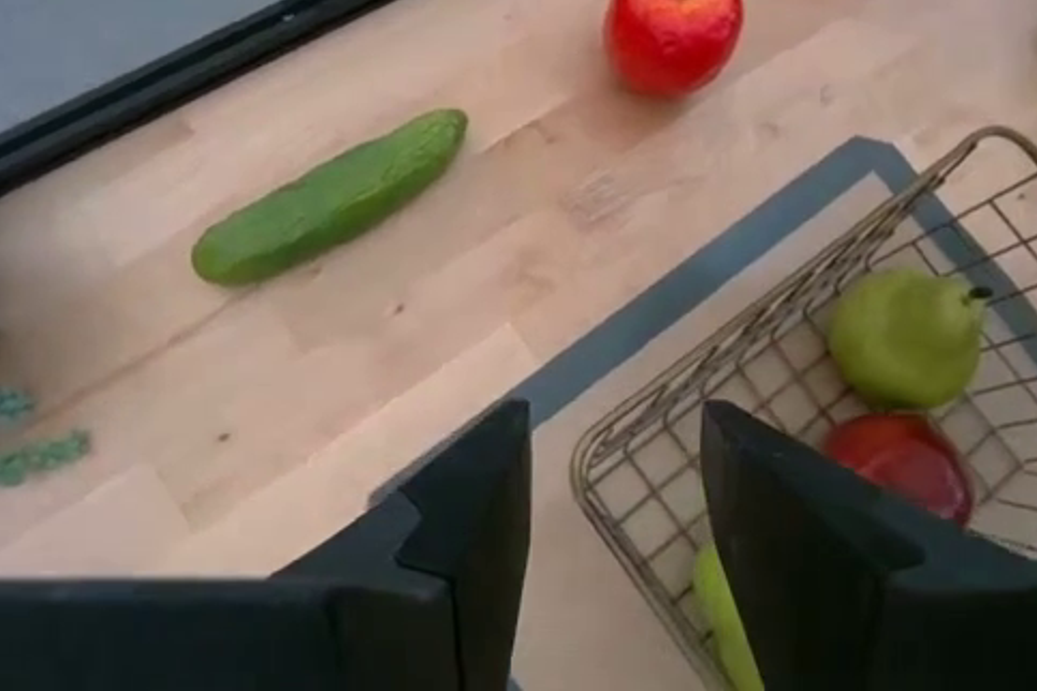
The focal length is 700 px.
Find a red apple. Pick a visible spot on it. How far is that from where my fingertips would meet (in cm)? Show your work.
Where the fingertips would meet: at (615, 432), depth ≈ 11.0 cm
Red apple: at (670, 20), depth ≈ 37.9 cm
Ahead = object depth - fingertip depth = 37.9 - 11.0 = 26.9 cm
Right of the fingertips ≈ 5.6 cm
Down from the fingertips ≈ -17.8 cm
Straight-line distance = sqrt(ahead^2 + right^2 + down^2) = sqrt(26.9^2 + 5.6^2 + (-17.8)^2) = 32.7 cm
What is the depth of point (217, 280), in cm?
35.5
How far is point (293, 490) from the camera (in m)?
0.355
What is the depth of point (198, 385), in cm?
36.0
